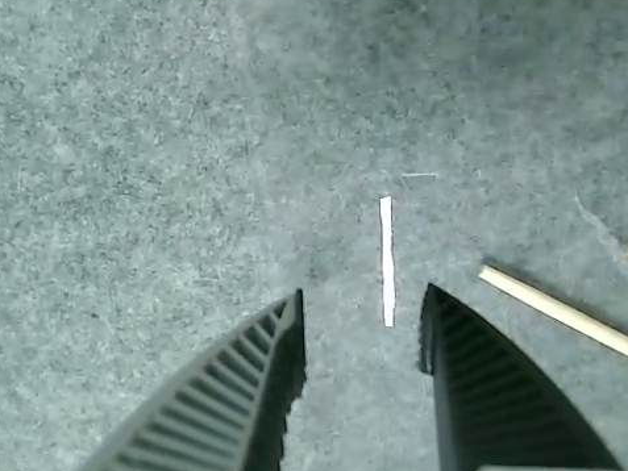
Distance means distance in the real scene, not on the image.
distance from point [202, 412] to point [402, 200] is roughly 4 in
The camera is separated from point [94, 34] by 7 in.
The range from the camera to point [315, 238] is 8 in.
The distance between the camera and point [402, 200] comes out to 7 in.
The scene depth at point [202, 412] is 4 in.
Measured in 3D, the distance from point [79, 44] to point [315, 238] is 4 in.
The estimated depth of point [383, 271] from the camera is 8 in.
